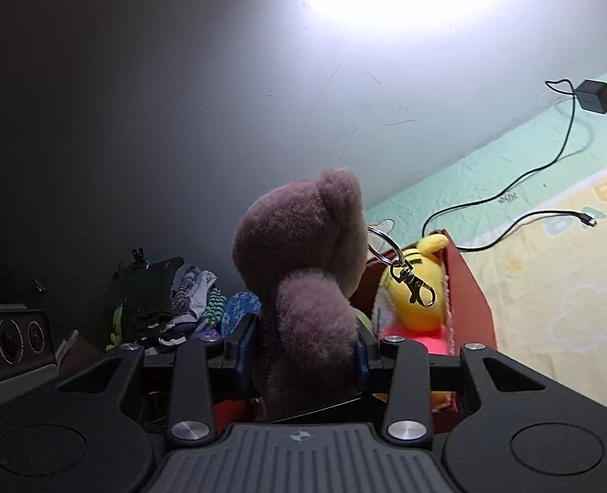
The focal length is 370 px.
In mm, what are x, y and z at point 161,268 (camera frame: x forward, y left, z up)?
(868, 351, -55)

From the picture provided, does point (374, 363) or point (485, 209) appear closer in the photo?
point (374, 363)

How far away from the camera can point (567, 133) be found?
46.3cm

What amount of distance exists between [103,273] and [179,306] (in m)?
0.586

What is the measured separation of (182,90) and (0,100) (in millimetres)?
758

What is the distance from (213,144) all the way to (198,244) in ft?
1.007

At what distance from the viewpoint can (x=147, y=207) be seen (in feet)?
3.124

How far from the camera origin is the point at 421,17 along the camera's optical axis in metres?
0.526

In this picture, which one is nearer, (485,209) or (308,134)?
(485,209)

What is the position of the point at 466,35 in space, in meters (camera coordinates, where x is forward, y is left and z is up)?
(0.523, -0.284, 0.364)

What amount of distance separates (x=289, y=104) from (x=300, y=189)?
607 mm

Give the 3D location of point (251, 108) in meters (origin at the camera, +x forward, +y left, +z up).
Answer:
(0.714, 0.105, 0.280)

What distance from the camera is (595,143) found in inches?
15.78

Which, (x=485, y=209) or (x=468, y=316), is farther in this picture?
(x=485, y=209)

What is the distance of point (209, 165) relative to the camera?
0.823 m

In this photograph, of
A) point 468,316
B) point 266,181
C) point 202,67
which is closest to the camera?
point 468,316

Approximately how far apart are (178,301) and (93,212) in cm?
48.5

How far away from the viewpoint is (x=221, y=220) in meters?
0.913

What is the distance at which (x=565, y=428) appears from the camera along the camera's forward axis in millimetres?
49

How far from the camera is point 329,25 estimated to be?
1.888 ft

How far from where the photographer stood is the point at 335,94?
2.150ft

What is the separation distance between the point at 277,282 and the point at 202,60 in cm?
69.3

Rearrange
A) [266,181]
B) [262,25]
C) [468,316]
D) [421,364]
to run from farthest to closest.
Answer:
[266,181] → [262,25] → [468,316] → [421,364]
